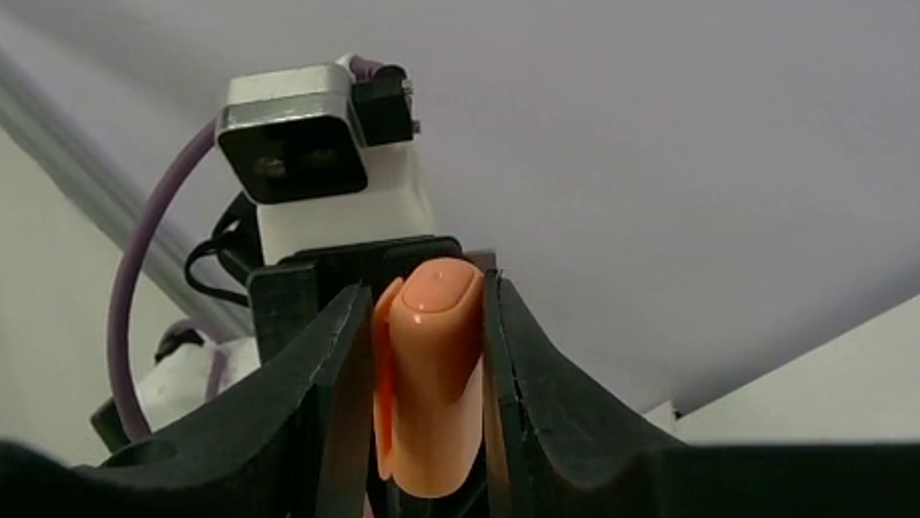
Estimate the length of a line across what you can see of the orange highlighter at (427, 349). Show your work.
Physical span ≈ 4.3 cm
Edges: (427, 264), (427, 496)
Span in pixels = 496 - 264 = 232 px
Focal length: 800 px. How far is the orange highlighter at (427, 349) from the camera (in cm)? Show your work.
Depth = focal length · physical span / span in pixels = 800 · 4.3 / 232 = 14.8 cm
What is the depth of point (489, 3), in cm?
62.8
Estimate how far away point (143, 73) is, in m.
0.727
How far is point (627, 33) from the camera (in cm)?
61.3
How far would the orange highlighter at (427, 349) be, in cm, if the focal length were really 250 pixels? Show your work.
Depth = focal length · physical span / span in pixels = 250 · 4.3 / 232 = 4.6 cm
